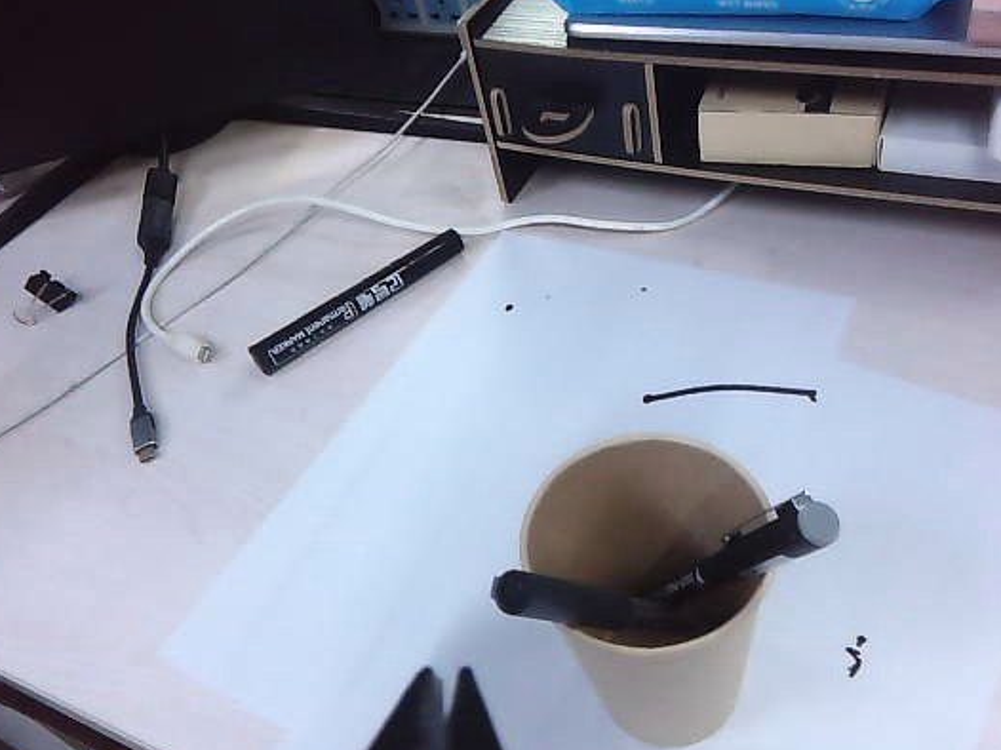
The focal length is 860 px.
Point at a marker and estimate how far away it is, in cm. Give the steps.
Position in the image: (358, 299)
Edges: (257, 362), (461, 240)
Span in the image = √((461 − 257)² + (362 − 240)²) = 238 px
Real span ≈ 13.8 cm
Distance = focal length × real span / span in the image = 860 × 13.8 / 238 = 49.9 cm
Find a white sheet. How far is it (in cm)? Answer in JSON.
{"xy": [358, 585], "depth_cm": 37.2}
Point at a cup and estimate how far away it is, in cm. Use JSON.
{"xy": [638, 507], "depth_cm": 29.8}
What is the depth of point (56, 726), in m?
0.358
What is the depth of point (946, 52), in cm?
37.6
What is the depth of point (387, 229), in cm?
55.6
